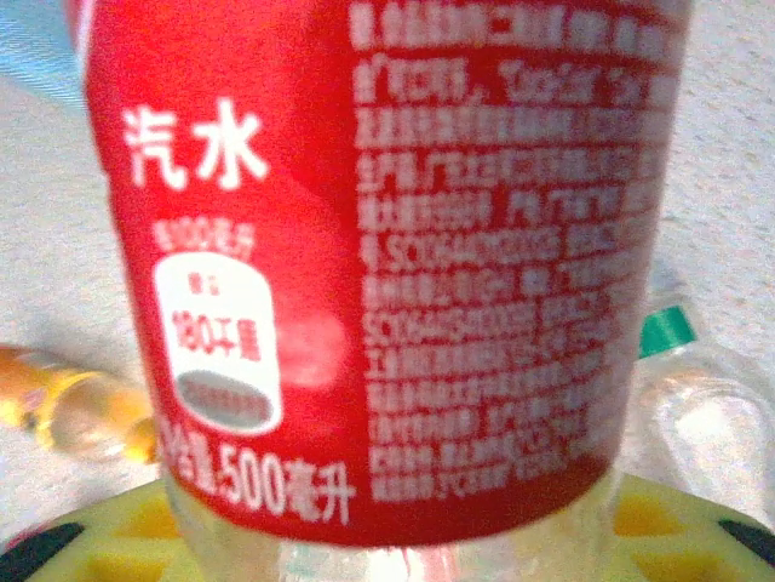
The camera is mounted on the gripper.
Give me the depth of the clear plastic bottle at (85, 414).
35.4 centimeters
